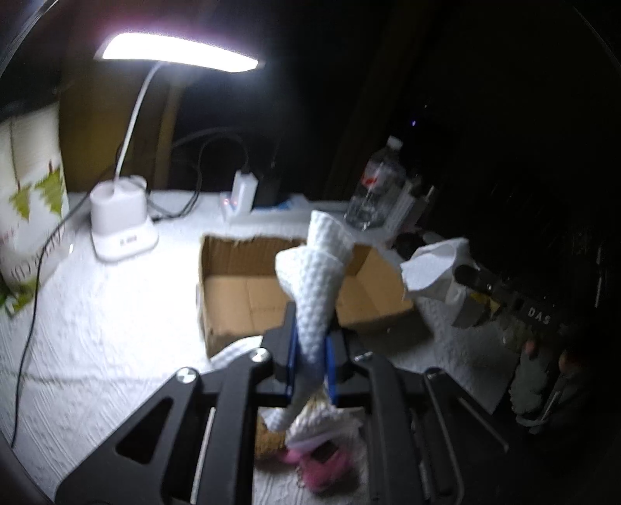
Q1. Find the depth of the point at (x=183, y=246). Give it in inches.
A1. Approximately 12.7 in.

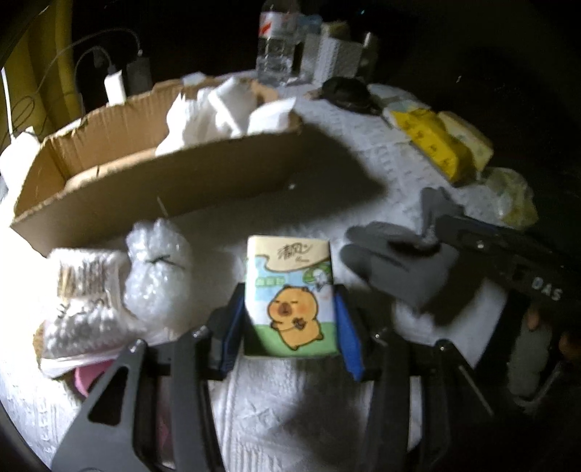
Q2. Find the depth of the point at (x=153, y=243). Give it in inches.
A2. Approximately 4.4 in.

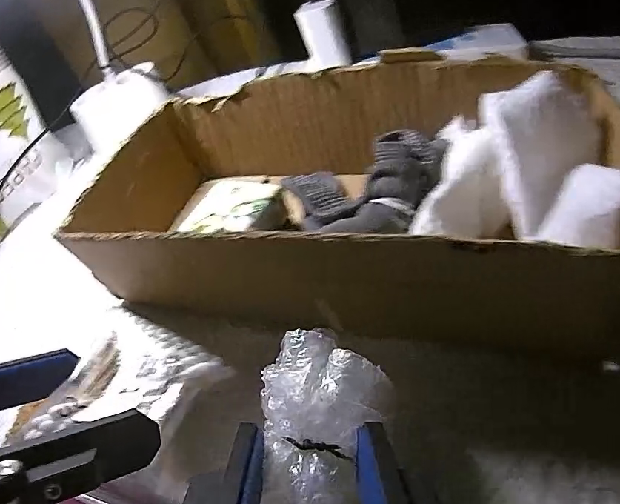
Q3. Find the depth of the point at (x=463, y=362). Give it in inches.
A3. Approximately 6.7 in.

